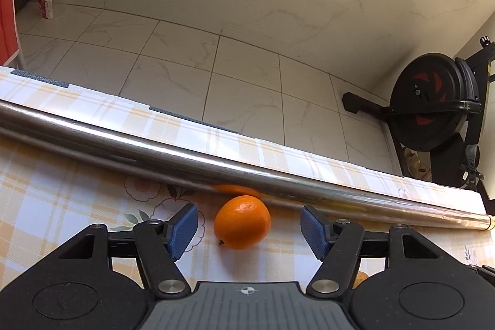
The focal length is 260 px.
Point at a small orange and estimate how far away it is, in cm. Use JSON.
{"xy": [242, 222], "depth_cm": 15.6}
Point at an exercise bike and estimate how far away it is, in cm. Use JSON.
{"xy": [431, 100], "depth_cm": 90.5}
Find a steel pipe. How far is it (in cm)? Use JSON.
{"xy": [149, 152], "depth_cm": 16.5}
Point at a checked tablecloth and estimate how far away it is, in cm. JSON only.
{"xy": [44, 212], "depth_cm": 13.2}
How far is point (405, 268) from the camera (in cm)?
6.0
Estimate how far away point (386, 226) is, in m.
0.23
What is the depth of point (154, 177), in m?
0.17
